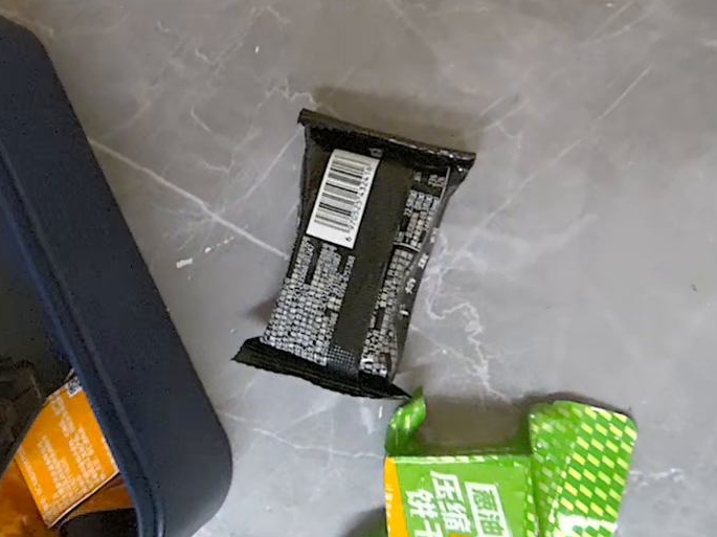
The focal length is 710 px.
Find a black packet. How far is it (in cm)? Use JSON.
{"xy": [378, 181], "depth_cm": 21.1}
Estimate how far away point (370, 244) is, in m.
0.209
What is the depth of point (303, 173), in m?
0.222
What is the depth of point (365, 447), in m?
0.226
